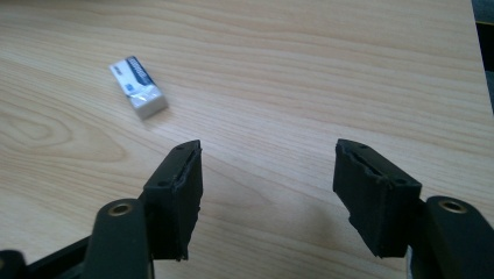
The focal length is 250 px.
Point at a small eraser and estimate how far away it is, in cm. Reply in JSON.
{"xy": [145, 95], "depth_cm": 14.3}
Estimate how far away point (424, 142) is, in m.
0.13
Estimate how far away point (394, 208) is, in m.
0.07
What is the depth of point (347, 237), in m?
0.11
